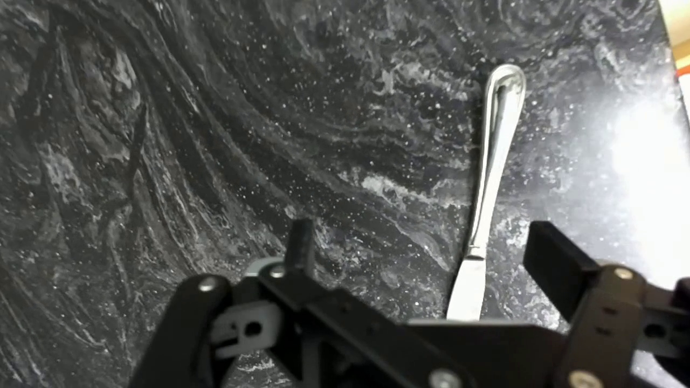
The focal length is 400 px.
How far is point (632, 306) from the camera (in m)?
0.094
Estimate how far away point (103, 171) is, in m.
0.276
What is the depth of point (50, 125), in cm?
27.3
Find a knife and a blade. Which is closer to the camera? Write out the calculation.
Knife: at (504, 93), depth ≈ 22.1 cm
Blade: at (466, 300), depth ≈ 25.6 cm
Depths: 22.1 < 25.6
Answer: knife
